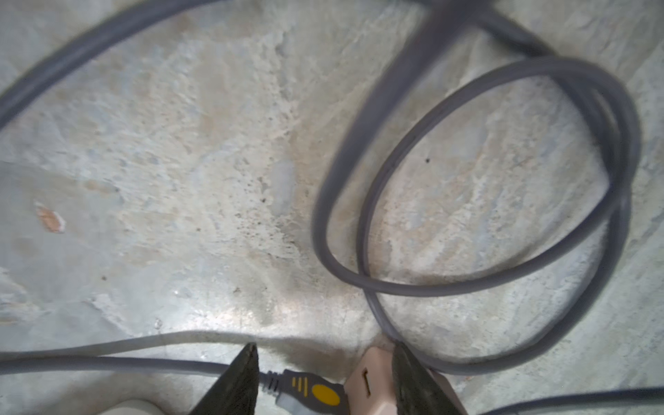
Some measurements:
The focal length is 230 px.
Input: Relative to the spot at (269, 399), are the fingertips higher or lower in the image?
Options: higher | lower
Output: higher
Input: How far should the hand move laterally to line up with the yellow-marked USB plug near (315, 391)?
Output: 0.3 centimeters left
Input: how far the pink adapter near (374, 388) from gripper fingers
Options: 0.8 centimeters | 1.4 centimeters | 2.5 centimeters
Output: 2.5 centimeters
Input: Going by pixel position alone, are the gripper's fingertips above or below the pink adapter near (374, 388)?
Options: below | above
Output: above
